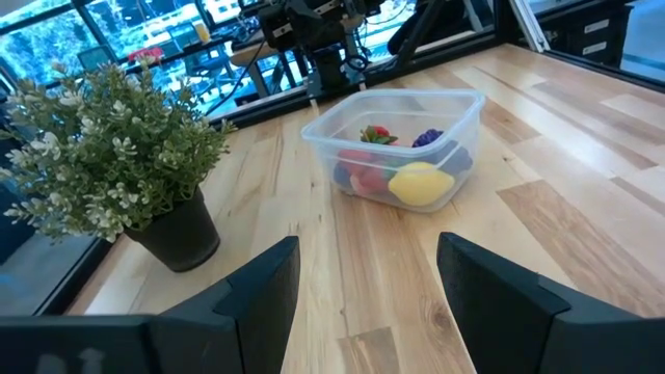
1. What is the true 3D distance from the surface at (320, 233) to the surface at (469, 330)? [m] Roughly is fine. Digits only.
0.28
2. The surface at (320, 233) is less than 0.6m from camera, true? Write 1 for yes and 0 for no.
1
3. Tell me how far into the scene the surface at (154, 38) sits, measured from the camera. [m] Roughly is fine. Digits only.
3.25
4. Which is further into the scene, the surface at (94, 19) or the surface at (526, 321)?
surface at (94, 19)
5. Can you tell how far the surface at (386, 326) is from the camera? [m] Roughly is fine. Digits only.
0.25
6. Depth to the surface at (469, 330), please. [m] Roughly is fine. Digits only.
0.09
